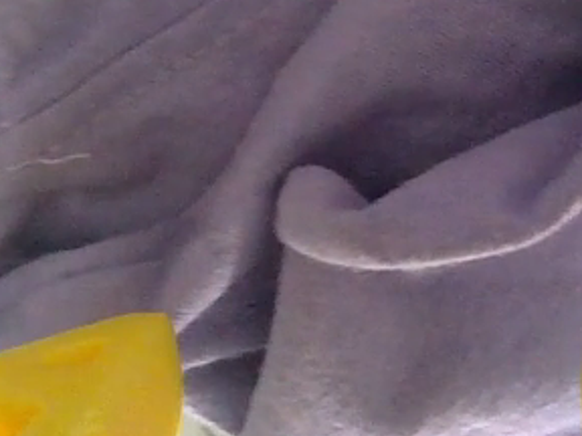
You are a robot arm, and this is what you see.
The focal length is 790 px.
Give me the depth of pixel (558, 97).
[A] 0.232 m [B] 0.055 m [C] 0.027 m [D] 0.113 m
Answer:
D
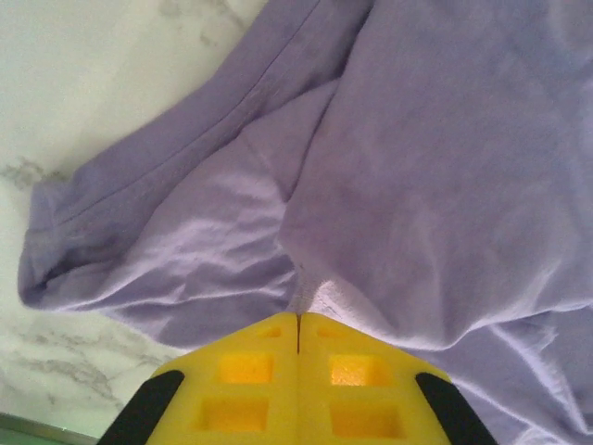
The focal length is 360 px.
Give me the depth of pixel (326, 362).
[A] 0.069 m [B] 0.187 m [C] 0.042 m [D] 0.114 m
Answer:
A
